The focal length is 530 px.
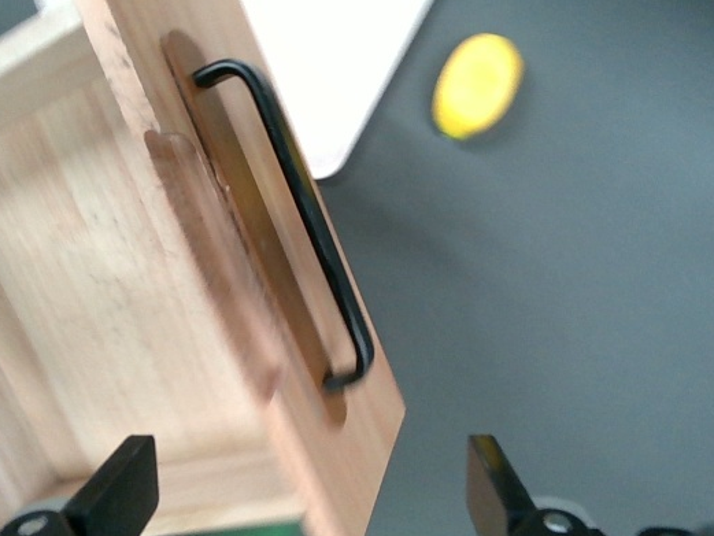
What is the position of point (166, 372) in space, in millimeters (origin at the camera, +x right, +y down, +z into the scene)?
(-119, 65, 326)

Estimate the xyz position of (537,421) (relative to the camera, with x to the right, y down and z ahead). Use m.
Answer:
(0.181, 0.154, 0.535)

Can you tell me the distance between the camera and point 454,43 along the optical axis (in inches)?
17.80

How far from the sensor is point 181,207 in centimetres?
16.2

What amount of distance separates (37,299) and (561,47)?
0.436 meters

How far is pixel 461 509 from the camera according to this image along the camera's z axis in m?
0.591

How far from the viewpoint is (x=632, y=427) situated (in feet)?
1.675

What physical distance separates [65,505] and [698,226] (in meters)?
0.490

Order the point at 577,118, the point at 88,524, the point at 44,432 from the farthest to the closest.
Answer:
the point at 577,118
the point at 44,432
the point at 88,524

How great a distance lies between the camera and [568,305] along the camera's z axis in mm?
493

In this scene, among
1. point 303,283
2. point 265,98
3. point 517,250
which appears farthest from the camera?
point 517,250

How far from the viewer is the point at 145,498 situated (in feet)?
0.435

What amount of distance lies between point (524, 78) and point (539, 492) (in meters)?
0.414

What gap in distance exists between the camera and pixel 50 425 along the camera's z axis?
0.362m

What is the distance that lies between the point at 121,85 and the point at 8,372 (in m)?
0.294

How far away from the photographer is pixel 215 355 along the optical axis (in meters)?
0.310

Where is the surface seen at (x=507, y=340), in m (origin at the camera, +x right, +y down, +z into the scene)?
(0.146, 0.071, 0.519)

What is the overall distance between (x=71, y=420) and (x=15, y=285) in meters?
0.099

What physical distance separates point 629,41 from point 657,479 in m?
0.404

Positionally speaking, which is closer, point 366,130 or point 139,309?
point 139,309

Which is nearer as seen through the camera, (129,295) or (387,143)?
(129,295)

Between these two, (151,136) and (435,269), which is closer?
(151,136)

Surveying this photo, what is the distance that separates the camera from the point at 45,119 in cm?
28.5
